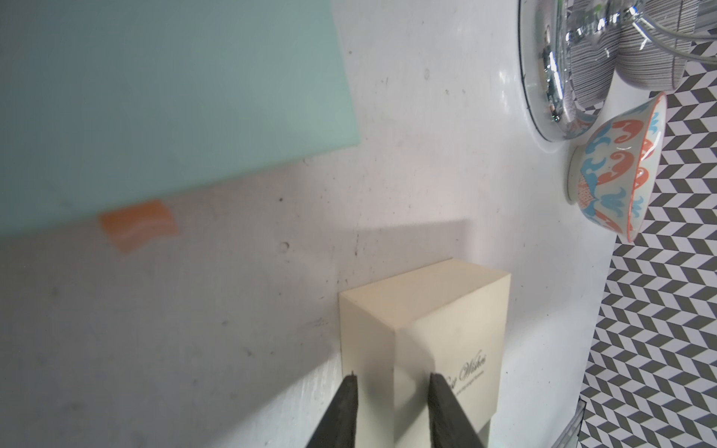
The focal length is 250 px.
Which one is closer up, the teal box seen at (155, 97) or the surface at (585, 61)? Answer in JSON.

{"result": "teal box seen at (155, 97)"}

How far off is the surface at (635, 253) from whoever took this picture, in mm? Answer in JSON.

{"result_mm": 483}

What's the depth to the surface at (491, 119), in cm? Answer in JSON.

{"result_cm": 15.7}

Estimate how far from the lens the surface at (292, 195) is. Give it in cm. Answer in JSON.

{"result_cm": 8.5}

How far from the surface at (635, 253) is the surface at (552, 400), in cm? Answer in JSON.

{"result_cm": 32.3}

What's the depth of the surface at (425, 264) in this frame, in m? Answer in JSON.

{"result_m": 0.135}

